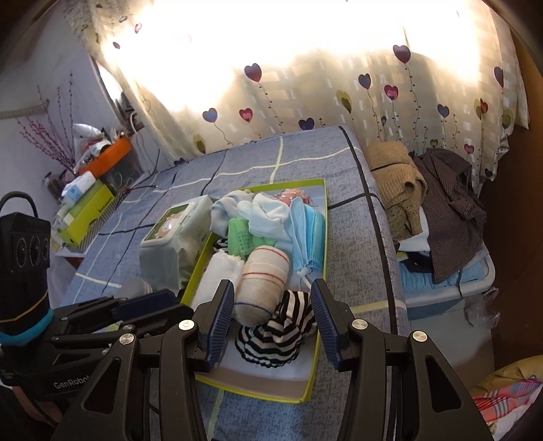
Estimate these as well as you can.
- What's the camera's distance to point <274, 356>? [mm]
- 153 mm
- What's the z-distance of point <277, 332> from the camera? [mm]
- 154 mm
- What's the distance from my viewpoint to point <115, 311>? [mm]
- 127 mm
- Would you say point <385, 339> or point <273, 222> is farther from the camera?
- Point <273, 222>
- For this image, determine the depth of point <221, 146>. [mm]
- 606 mm
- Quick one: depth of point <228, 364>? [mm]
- 177 mm
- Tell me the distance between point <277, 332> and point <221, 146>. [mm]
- 591 mm
